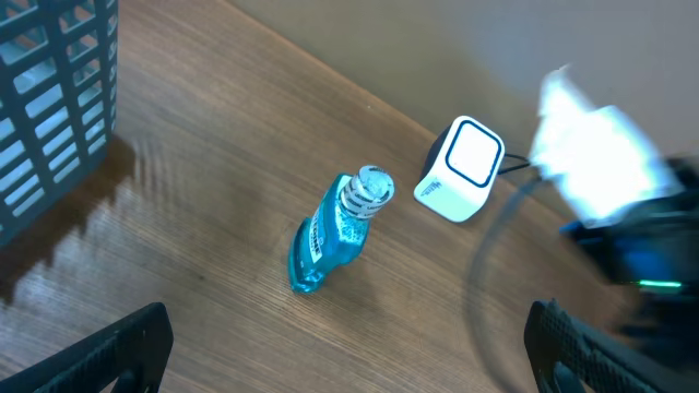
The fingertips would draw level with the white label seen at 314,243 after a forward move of 196 millimetres.
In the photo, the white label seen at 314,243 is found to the left of the gripper.
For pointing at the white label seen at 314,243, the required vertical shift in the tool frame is down.
